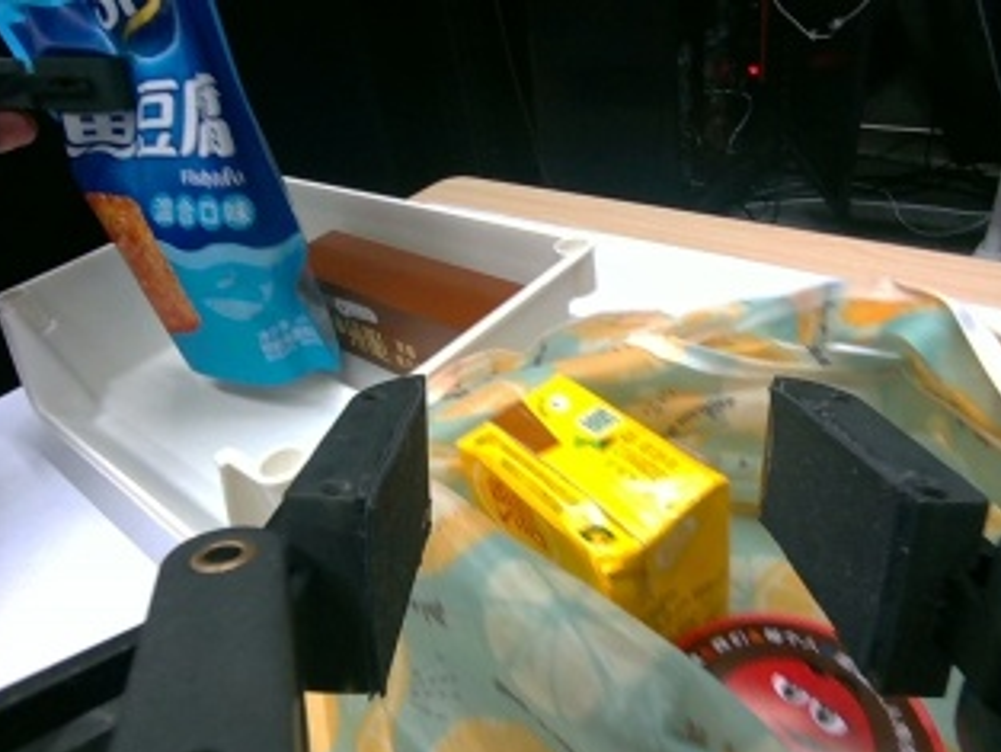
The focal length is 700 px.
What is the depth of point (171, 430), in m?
0.403
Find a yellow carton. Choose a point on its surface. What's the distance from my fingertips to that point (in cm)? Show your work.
Where the fingertips would meet: pixel (590, 423), depth ≈ 11.2 cm
Yellow carton: pixel (602, 488), depth ≈ 16.9 cm
Ahead = object depth - fingertip depth = 16.9 - 11.2 = 5.7 cm
Right of the fingertips ≈ 0.7 cm
Down from the fingertips ≈ 1.9 cm
Total distance = √(ahead² + right² + down²) = √(5.7² + 0.7² + 1.9²) = 6.0 cm
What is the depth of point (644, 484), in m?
0.168
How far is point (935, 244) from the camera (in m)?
1.622
